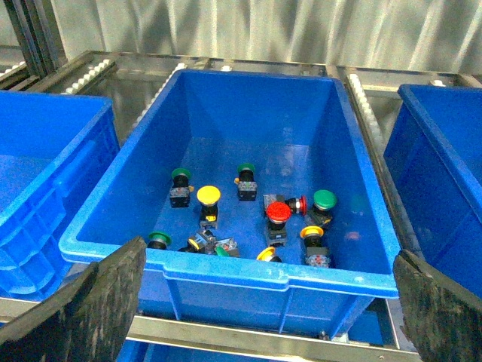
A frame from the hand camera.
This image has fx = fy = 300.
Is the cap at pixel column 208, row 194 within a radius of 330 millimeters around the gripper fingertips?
no

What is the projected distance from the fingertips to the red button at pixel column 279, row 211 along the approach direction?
I'd say 33.1 centimeters.

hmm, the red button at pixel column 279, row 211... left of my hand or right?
My answer: right.

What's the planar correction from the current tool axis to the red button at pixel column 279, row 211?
You'd move 5.5 centimeters to the right and 21.6 centimeters down.

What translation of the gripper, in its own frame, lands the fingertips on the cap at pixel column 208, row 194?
The fingertips will meet the cap at pixel column 208, row 194 after a gripper-frame move of 6.5 centimeters to the left, 20.7 centimeters down and 37.2 centimeters forward.

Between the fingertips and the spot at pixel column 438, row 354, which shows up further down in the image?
In the image, the spot at pixel column 438, row 354 appears further down.

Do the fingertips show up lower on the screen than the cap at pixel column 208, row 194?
Yes.

